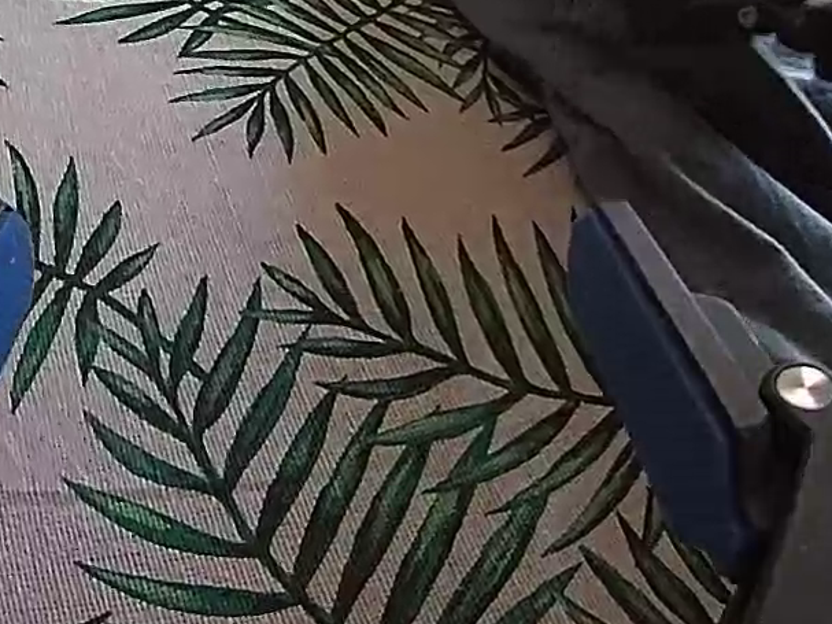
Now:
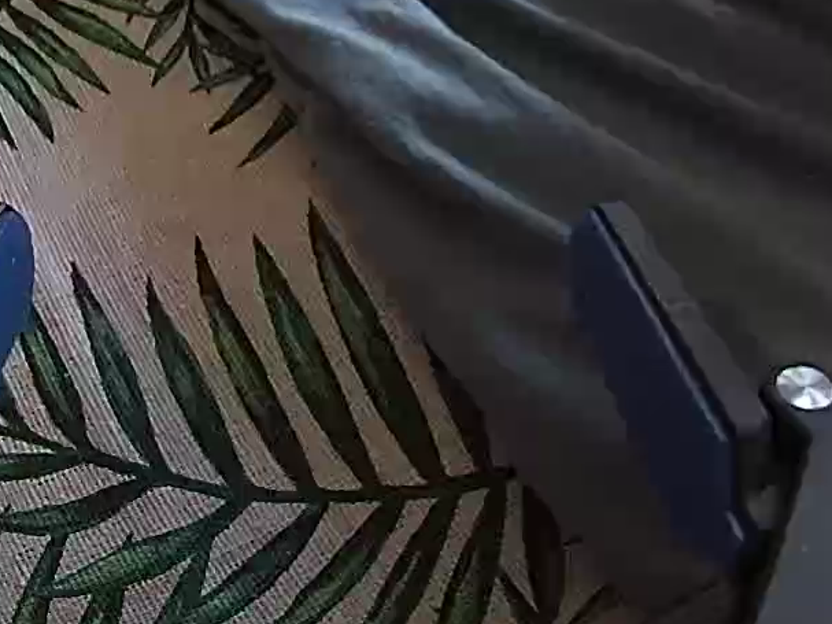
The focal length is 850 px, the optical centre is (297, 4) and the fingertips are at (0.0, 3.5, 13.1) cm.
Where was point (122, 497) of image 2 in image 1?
[435, 378]
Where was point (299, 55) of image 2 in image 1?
[588, 108]
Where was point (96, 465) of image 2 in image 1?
[417, 354]
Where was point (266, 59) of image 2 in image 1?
[547, 110]
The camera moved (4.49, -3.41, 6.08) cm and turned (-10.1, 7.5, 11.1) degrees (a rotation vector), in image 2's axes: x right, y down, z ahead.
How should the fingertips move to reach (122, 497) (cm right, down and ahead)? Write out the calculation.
In image 1: (435, 378)
Lens distortion: too large to triangulate
Depth by eye ≈ 11.4 cm
Right of the camera ≈ -2.7 cm
Down from the camera ≈ 7.6 cm
From the fingertips = (right, down, depth) - fingertips = (-2.7, 7.6, 11.4) - (0.0, 3.5, 13.1) = (-2.7, 4.1, -1.7) cm
If I closed now, would that point be between the fingertips? no
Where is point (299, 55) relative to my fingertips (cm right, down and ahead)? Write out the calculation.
In image 1: (588, 108)
Lens distortion: too large to triangulate
Depth by eye ≈ 16.2 cm
Right of the camera = (x - centre x) × depth / focal length = (299 - 297) × 16.2 / 850 = 0.0 cm
Down from the camera = (y - centre y) × depth / focal length = (55 - 4) × 16.2 / 850 = 1.0 cm
From the fingertips = (right, down, depth) - fingertips = (0.0, 1.0, 16.2) - (0.0, 3.5, 13.1) = (0.0, -2.5, 3.1) cm
If I closed now, would that point be between the fingertips? no
